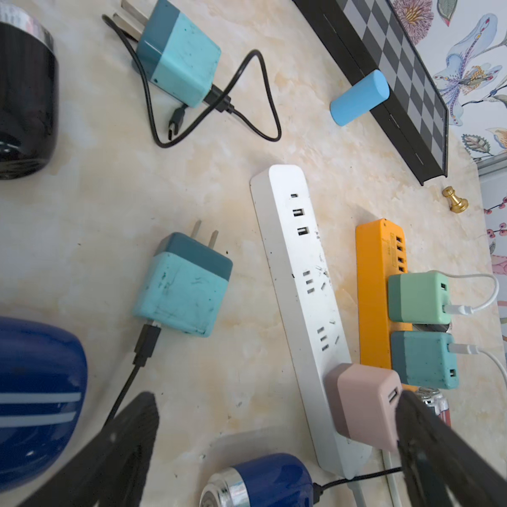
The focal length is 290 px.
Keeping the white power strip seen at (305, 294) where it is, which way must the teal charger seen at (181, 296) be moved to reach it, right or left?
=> right
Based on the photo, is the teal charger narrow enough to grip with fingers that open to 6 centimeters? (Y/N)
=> Y
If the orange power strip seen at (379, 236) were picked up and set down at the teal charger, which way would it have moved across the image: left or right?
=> left
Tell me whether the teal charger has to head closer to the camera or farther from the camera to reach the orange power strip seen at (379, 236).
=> farther
